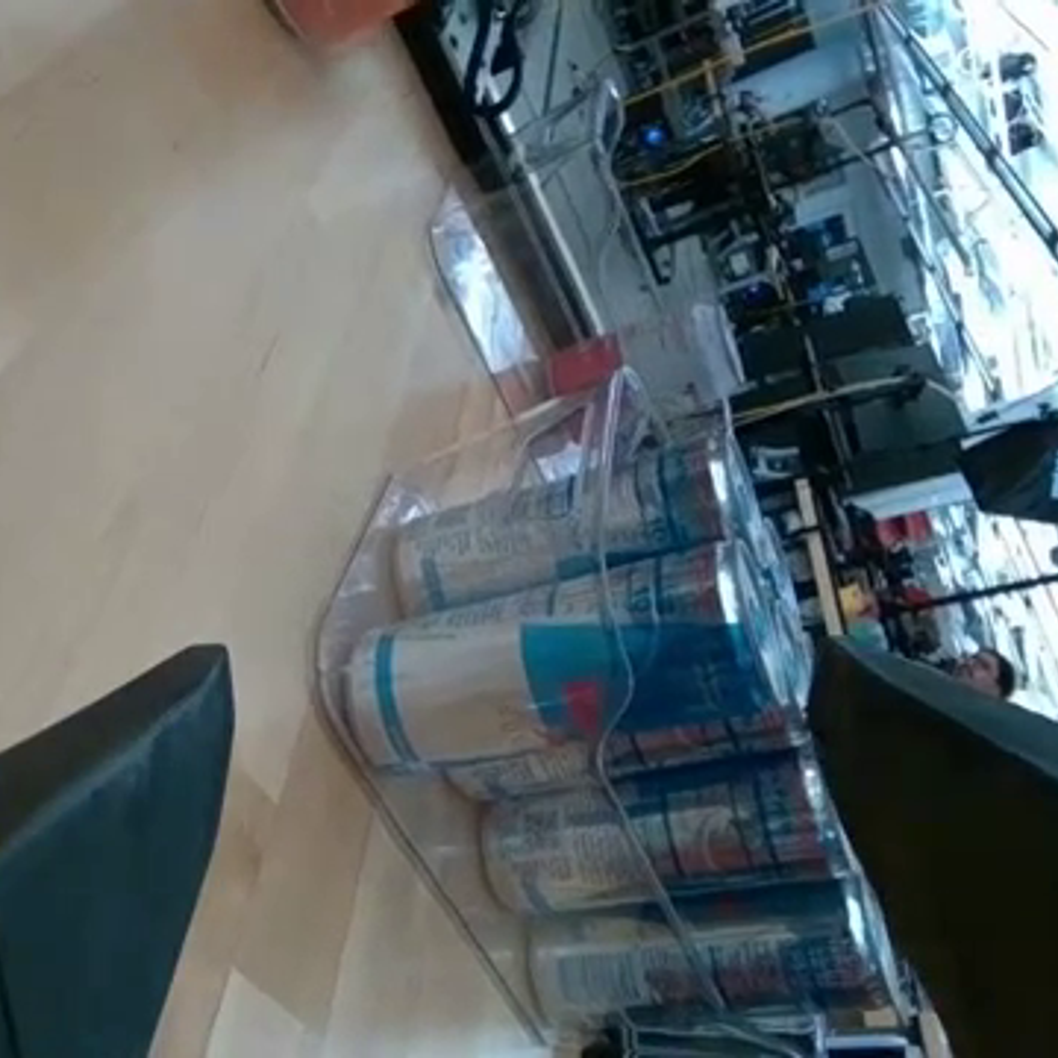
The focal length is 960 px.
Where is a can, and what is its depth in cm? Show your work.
Pixel: (501, 545)
Endpoints: (394, 569), (747, 478)
Span in pixels = sqrt((747 - 394)**2 + (569 - 478)**2) = 365 px
Actual span ~ 13.6 cm
Distance = focal length * actual span / span in pixels = 960 * 13.6 / 365 = 35.8 cm
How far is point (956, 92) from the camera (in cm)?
400.0
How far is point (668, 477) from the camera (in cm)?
33.8
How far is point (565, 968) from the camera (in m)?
0.386
